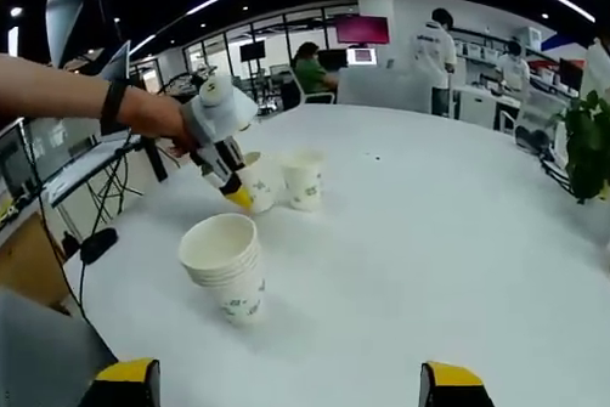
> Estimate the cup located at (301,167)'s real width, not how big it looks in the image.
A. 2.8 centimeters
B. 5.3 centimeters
B
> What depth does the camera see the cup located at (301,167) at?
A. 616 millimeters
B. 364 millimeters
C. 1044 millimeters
B
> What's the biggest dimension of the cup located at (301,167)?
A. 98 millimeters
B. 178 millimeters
A
